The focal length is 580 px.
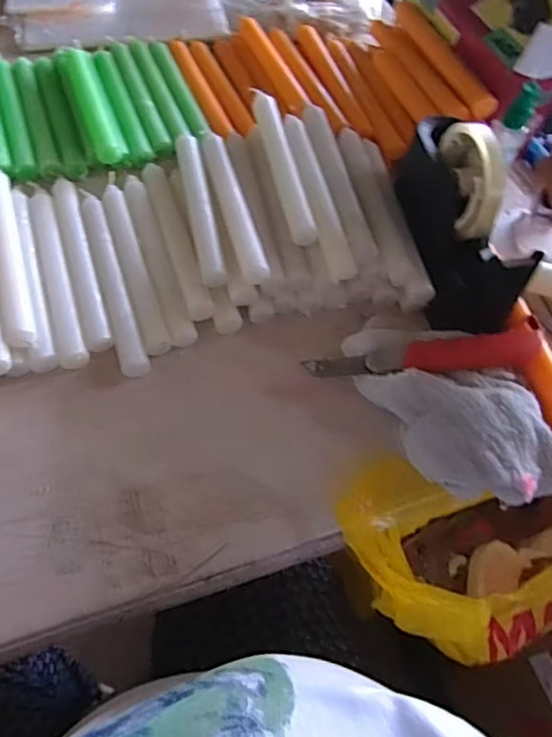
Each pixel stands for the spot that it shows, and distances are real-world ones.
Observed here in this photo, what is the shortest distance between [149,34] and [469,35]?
0.39 meters

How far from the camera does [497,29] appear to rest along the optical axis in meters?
0.58

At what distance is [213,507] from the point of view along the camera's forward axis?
1.347 feet

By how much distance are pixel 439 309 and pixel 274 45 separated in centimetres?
39.9

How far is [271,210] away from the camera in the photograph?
0.52 metres

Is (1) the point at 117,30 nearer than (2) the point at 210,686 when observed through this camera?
No

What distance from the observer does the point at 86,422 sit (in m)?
0.43

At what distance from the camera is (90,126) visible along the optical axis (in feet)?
1.87

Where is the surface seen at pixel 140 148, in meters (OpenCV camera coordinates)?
(-0.139, -0.226, 0.573)

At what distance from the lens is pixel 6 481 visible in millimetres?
409

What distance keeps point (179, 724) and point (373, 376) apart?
268 mm

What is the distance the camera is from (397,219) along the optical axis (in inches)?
20.44

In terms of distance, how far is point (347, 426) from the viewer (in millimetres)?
451

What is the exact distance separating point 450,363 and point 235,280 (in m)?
0.19

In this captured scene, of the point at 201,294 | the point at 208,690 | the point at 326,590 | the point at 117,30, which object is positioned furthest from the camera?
the point at 117,30

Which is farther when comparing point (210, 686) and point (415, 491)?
point (415, 491)

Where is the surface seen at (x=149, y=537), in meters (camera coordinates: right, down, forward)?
(-0.087, 0.114, 0.403)

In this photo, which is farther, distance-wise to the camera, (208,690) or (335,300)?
(335,300)

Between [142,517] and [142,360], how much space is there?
0.391ft

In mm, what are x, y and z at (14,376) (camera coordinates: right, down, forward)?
(-202, 6, 440)

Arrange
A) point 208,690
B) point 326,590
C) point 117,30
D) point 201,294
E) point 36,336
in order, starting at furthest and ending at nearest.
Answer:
point 117,30, point 326,590, point 201,294, point 36,336, point 208,690

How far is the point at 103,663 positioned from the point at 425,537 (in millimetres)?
684

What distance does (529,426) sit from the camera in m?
0.45
